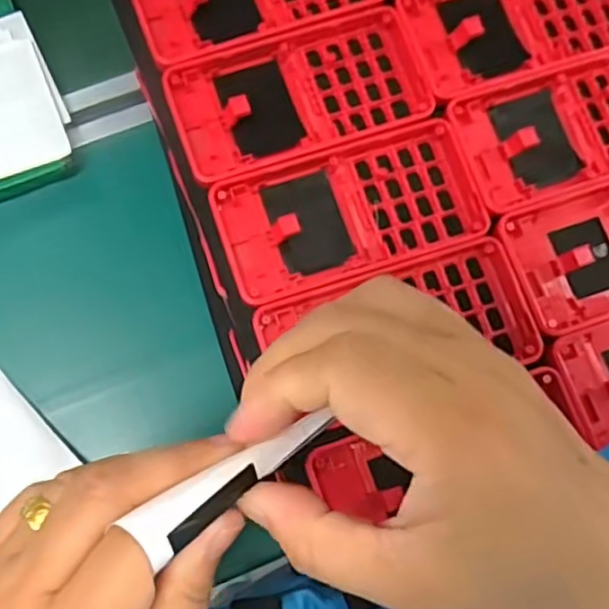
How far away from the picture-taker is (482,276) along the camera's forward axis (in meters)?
0.331

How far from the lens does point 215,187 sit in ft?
1.027

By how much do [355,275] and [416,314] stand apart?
0.127 m

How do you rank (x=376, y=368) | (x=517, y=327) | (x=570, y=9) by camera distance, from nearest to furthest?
1. (x=376, y=368)
2. (x=517, y=327)
3. (x=570, y=9)

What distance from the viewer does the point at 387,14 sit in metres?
0.349

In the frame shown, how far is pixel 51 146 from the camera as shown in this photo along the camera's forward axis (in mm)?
427

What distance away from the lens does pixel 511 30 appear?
14.52 inches

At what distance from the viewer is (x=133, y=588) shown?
0.550 ft

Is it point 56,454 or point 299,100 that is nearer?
point 299,100

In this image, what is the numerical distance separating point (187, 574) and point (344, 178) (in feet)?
0.683

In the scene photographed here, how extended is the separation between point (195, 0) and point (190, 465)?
243 mm

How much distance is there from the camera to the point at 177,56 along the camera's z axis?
12.89 inches

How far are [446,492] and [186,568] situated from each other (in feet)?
0.253

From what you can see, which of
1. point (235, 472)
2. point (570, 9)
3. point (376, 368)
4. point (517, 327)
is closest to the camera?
point (376, 368)

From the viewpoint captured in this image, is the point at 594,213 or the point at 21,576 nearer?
the point at 21,576

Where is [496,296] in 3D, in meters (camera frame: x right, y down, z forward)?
(0.090, -0.003, 0.330)

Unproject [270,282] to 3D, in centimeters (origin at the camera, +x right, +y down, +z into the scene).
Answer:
(-1.6, -1.0, 31.2)

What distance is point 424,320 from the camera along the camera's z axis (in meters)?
0.192

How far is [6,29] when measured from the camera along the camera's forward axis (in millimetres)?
436

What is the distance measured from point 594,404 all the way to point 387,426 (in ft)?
0.643

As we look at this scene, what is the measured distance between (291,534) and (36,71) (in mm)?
370

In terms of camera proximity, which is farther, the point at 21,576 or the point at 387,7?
the point at 387,7

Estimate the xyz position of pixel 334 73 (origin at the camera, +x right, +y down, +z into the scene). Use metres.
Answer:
(0.014, -0.116, 0.345)
